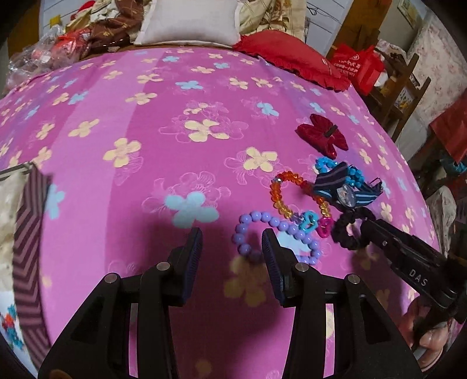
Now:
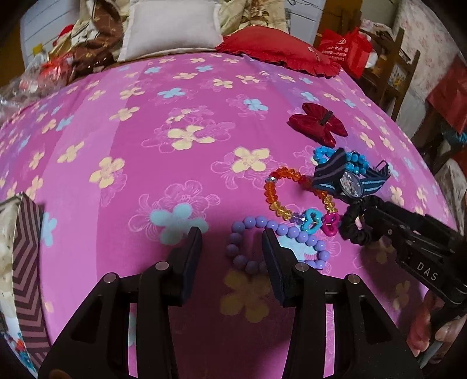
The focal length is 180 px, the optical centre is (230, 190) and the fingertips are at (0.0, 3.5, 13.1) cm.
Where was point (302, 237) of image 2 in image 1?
[300, 235]
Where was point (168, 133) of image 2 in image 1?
[185, 123]
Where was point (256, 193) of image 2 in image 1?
[262, 191]
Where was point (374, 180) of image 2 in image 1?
[367, 194]
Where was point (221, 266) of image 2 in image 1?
[227, 252]
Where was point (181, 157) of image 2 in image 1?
[196, 149]
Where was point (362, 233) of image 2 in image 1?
[351, 239]
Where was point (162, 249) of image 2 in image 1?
[174, 232]
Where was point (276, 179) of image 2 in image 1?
[281, 181]
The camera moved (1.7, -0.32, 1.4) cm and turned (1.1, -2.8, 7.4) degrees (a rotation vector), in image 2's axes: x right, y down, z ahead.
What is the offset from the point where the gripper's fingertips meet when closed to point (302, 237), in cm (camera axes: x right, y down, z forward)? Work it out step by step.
In image 1: (300, 235)
Lens distortion: small
With the camera's turn undone = (300, 235) rotated by (-1.1, 2.8, -7.4) degrees = (316, 229)
Disparity in x = 316 - 302 = 14 px
Pixels from centre = 316 - 230 = 86 px
Depth = (focal length · move right - pixels from centre · move ahead) / disparity = (180 · 1.7 - 86 · 1.4) / 14 = (306 - 120.4) / 14 = 185.6 / 14 = 13.3 cm
Right of the camera ≈ 5.8 cm
Down from the camera ≈ 3.8 cm
Offset = (right, down, depth) - fingertips = (5.8, 3.8, 13.3) - (0.0, 3.5, 13.1) = (5.8, 0.3, 0.2) cm
Would the fingertips close on that exact spot? no
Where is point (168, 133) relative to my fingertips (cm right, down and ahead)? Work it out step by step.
In image 1: (185, 123)
Lens distortion: small
With the camera's turn undone = (185, 123) rotated by (-1.1, 2.8, -7.4) degrees = (187, 133)
Disparity in x = 187 - 168 = 19 px
Pixels from centre = 187 - 230 = -43 px
Depth = (focal length · move right - pixels from centre · move ahead) / disparity = (180 · 1.7 - (-43) · 1.4) / 19 = (306 - (-60.2)) / 19 = 366.2 / 19 = 19.3 cm
Right of the camera ≈ -7.3 cm
Down from the camera ≈ -6.7 cm
Offset = (right, down, depth) - fingertips = (-7.3, -6.7, 19.3) - (0.0, 3.5, 13.1) = (-7.3, -10.2, 6.2) cm
Would the fingertips close on that exact spot? no
